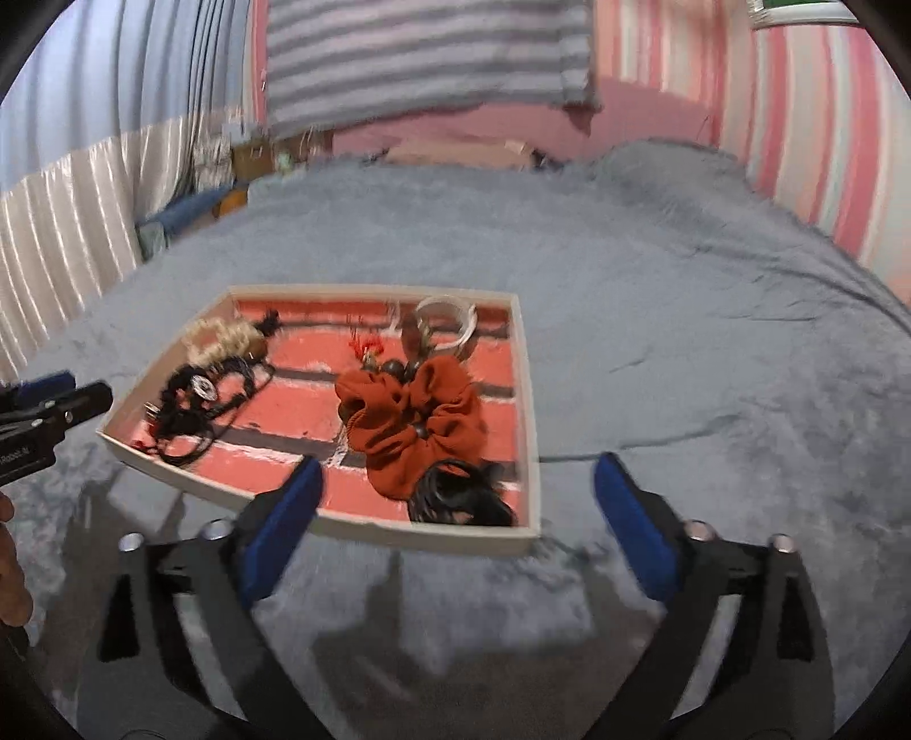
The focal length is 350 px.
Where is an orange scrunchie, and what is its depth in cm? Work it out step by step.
Pixel: (441, 394)
Endpoints: (348, 442), (480, 411)
Size in pixels = √((480 - 348)² + (442 - 411)²) = 136 px
Actual size ≈ 8.0 cm
Distance = focal length × actual size / size in pixels = 350 × 8.0 / 136 = 20.6 cm
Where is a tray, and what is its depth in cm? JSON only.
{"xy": [292, 420], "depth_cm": 24.4}
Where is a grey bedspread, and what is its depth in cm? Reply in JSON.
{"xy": [704, 337], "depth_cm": 33.6}
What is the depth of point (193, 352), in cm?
27.6
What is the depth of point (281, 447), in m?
0.223
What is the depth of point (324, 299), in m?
0.350
